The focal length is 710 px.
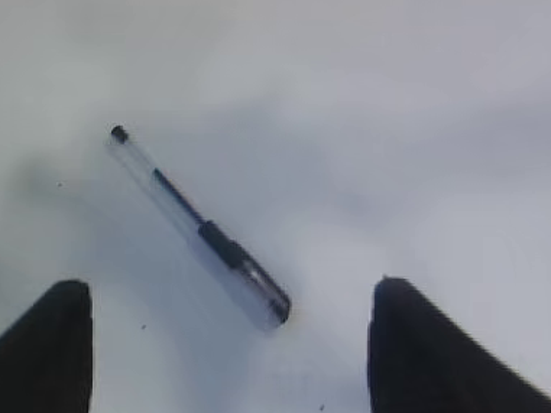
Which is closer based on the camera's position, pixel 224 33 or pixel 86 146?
pixel 86 146

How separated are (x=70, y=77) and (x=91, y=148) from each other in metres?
0.054

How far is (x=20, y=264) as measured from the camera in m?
0.382

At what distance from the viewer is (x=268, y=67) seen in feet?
1.458

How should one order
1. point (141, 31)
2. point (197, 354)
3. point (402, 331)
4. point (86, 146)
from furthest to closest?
1. point (141, 31)
2. point (86, 146)
3. point (197, 354)
4. point (402, 331)

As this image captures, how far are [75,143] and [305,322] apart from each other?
169mm

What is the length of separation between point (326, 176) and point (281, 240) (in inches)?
1.88

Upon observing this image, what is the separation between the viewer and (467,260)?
0.400 metres

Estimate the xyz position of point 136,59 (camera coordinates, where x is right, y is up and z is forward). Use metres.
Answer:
(-0.088, 0.093, 0.442)

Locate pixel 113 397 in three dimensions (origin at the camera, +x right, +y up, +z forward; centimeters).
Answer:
(-8.0, -9.4, 35.8)

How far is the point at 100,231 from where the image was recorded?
39.3 centimetres

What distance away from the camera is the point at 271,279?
38.4 cm

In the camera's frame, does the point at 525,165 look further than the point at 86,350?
Yes

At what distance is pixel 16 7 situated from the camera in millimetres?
453

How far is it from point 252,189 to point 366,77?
10.6 cm

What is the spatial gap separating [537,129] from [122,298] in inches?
10.30

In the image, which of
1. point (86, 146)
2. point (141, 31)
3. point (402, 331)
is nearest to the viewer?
point (402, 331)

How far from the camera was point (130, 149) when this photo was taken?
0.416m

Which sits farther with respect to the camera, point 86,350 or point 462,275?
point 462,275

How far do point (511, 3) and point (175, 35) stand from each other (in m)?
0.222

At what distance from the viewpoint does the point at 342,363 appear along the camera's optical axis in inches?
14.70

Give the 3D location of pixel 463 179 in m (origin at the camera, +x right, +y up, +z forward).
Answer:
(0.108, 0.016, 0.420)

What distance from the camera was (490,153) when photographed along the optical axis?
0.428 m
